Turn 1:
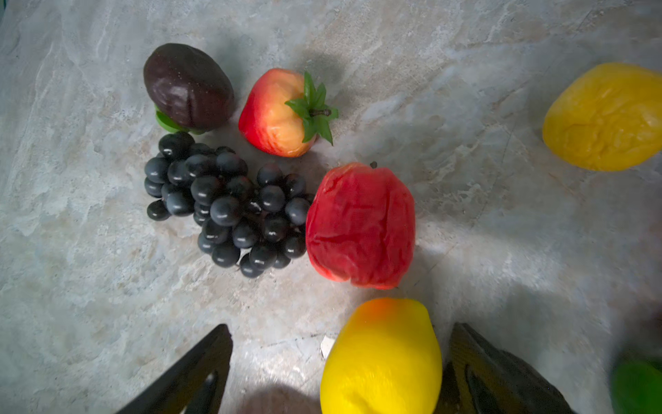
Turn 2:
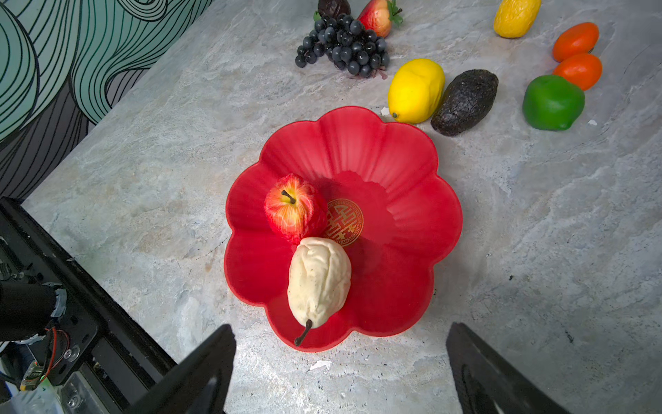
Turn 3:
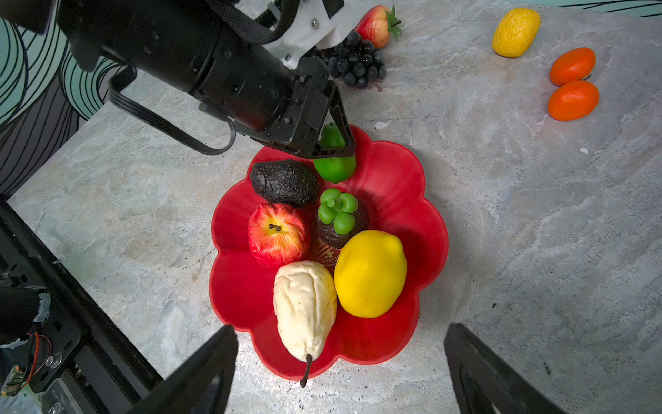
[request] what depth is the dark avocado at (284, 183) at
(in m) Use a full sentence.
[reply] The dark avocado at (284, 183) lies at roughly 0.264 m from the camera.
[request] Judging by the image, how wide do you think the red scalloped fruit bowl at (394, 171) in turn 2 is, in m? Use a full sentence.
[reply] The estimated width of the red scalloped fruit bowl at (394, 171) in turn 2 is 0.243 m.
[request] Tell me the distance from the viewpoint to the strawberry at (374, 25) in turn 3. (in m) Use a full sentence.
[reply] The strawberry at (374, 25) in turn 3 lies at roughly 0.364 m from the camera.
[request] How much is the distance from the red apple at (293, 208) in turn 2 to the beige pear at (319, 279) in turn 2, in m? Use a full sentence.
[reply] The direct distance between the red apple at (293, 208) in turn 2 and the beige pear at (319, 279) in turn 2 works out to 0.073 m.
